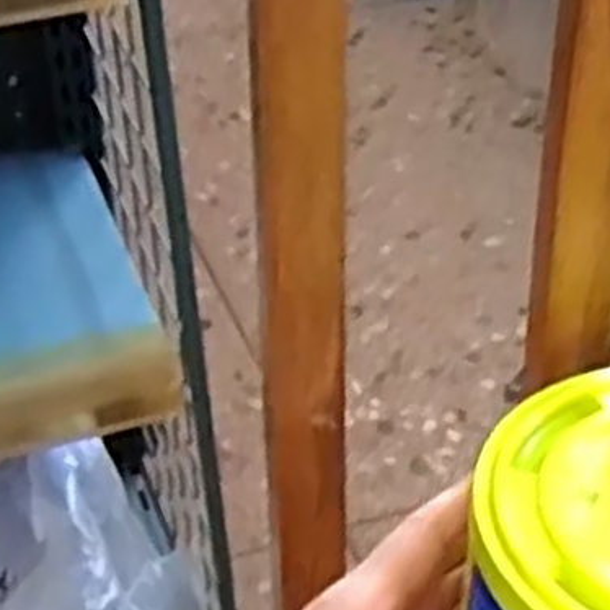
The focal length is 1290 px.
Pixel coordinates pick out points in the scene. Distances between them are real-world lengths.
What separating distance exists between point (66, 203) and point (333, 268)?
0.467m

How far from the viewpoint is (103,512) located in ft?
2.981

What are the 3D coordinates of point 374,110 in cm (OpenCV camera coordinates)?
(9.9, -27.7, 186.8)

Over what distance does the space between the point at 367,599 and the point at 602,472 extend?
0.086 metres

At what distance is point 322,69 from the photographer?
0.388 m

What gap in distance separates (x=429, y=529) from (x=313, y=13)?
173 millimetres

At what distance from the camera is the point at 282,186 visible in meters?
0.411

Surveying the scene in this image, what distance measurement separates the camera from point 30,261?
805mm

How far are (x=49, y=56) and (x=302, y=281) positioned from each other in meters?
0.518

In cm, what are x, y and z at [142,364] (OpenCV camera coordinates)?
(-9.1, 3.3, 71.7)

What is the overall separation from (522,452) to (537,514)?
1.25 inches

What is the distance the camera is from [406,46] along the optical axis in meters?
2.031

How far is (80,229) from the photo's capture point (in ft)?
2.737

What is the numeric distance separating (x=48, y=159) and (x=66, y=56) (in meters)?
0.081

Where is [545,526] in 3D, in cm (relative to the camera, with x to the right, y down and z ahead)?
(7.2, 6.6, 38.3)

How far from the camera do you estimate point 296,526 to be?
1.612 ft

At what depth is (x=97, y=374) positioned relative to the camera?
2.321 feet

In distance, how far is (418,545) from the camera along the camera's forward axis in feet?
1.409
